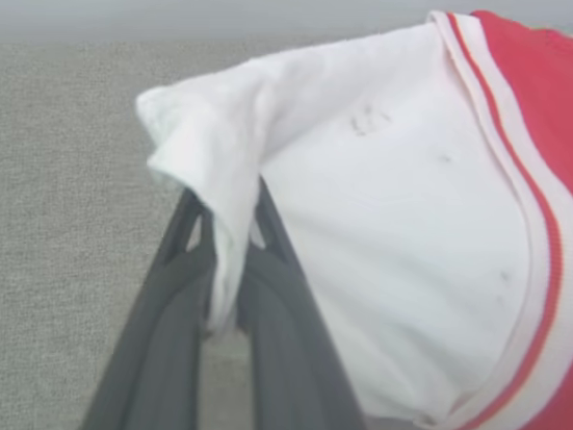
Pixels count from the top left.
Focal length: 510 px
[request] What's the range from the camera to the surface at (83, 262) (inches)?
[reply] 10.4in
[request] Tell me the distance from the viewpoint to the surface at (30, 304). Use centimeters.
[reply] 24.6cm
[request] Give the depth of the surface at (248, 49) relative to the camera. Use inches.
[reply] 15.6in
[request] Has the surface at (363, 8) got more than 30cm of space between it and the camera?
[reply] Yes
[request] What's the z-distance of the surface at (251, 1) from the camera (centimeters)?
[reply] 54.2cm
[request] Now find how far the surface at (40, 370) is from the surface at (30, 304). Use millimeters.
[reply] 33mm
